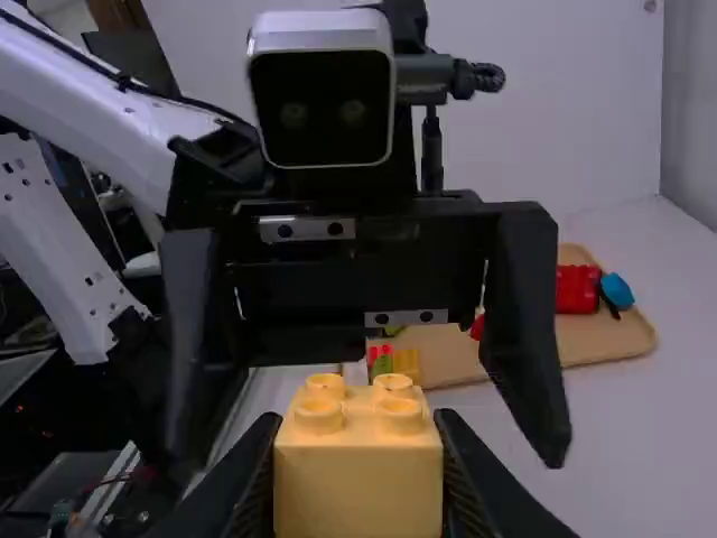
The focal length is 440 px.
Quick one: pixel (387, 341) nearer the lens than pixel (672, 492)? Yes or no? no
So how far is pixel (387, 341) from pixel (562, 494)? ~30.1 cm
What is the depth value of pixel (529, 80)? ~71.2 cm
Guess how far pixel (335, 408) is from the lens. ~8.6 cm
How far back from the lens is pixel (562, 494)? ~37.2 cm
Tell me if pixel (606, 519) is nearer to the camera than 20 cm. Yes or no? no
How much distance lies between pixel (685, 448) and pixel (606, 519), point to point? ~10.1 cm
